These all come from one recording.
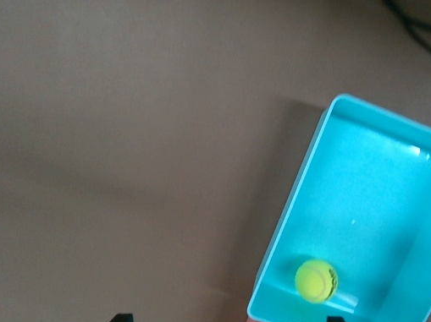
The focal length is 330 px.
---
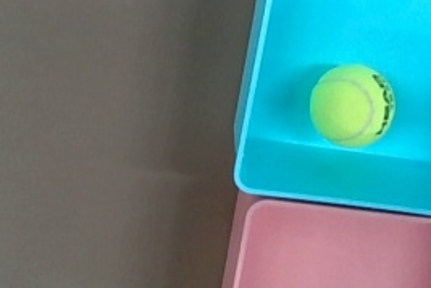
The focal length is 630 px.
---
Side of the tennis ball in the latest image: right.
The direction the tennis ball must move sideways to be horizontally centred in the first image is left.
